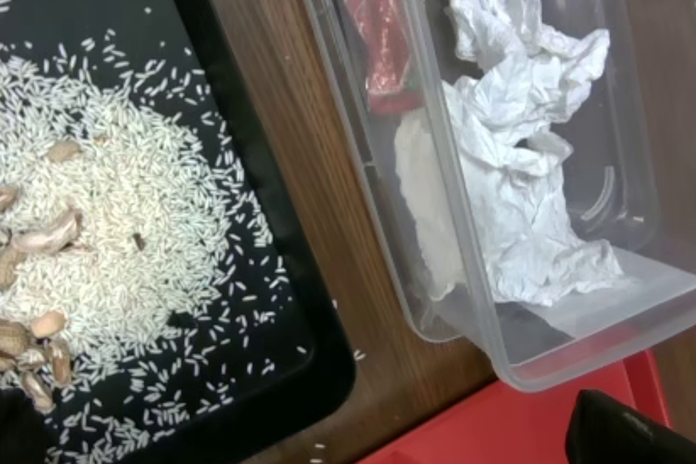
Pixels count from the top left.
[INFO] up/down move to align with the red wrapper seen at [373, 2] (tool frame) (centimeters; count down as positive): -5
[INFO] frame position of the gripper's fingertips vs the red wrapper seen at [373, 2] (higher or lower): lower
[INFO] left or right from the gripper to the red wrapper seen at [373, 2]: right
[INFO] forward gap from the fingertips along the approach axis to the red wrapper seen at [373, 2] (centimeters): 23
